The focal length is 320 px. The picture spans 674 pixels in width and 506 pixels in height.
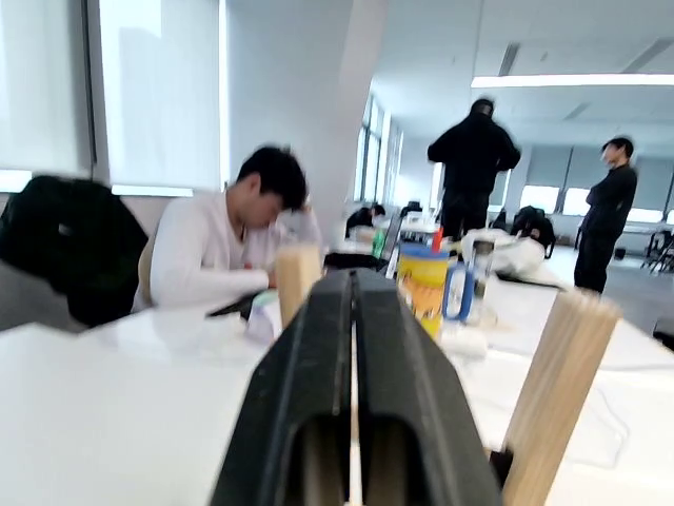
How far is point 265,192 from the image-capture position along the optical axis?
0.967 m

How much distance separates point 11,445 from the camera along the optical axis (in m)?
0.381

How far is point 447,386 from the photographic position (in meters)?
0.060

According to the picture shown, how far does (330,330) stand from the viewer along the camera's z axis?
0.066 m

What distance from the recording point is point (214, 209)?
0.967 meters

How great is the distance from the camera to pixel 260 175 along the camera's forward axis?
3.140 feet

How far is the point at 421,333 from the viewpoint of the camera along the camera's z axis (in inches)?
2.61
